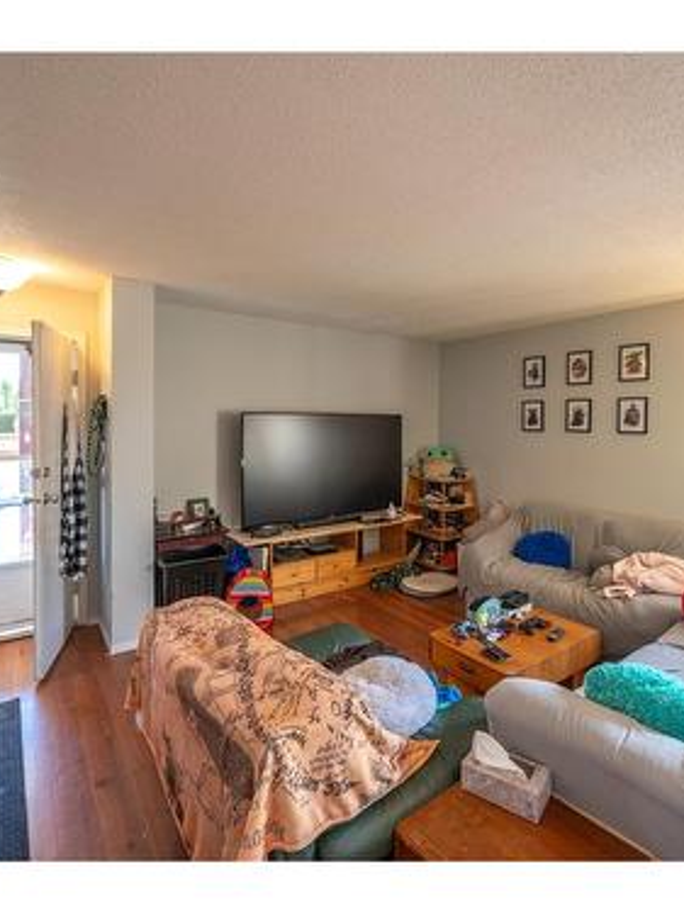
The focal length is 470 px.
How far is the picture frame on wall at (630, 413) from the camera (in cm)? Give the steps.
Opposite edges: (632, 396), (632, 434)
True size ≈ 28.8 cm
Size in the image = 434 - 396 = 38 px
Distance = focal length × true size / size in the image = 470 × 28.8 / 38 = 356.2 cm
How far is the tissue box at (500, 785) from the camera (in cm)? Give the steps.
Opposite edges: (461, 764), (550, 799)
True size ≈ 23.4 cm
Size in the image = √((550 - 461)² + (799 - 764)²) = 96 px
Distance = focal length × true size / size in the image = 470 × 23.4 / 96 = 114.6 cm
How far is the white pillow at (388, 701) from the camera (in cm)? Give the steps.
Opposite edges: (369, 657), (424, 727)
True size ≈ 26.7 cm
Size in the image = √((424 - 369)² + (727 - 657)²) = 89 px
Distance = focal length × true size / size in the image = 470 × 26.7 / 89 = 141.0 cm
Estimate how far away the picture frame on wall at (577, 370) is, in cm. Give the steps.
Opposite edges: (579, 350), (579, 386)
True size ≈ 29.3 cm
Size in the image = 386 - 350 = 36 px
Distance = focal length × true size / size in the image = 470 × 29.3 / 36 = 382.5 cm
